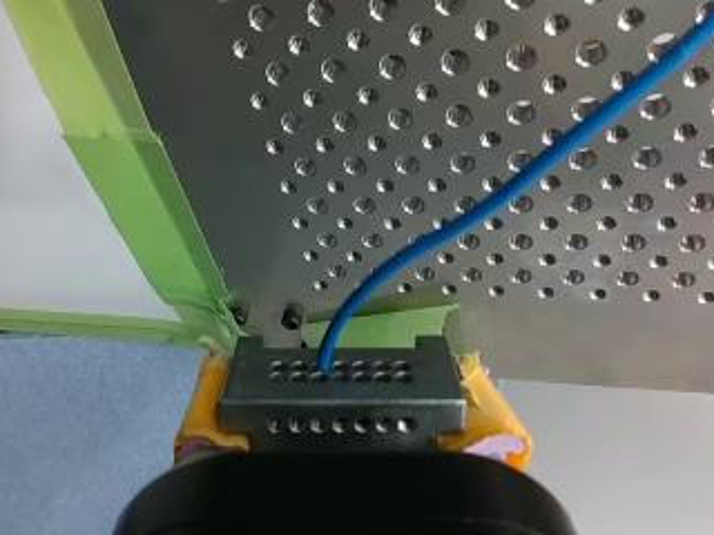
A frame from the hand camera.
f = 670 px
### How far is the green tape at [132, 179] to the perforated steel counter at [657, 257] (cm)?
21.9 cm

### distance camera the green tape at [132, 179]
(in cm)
29.3 cm

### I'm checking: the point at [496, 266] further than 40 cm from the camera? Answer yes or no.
no

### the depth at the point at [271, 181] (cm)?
27.8 cm

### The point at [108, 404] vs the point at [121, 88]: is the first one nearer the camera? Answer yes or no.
no

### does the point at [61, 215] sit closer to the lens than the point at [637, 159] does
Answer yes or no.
no

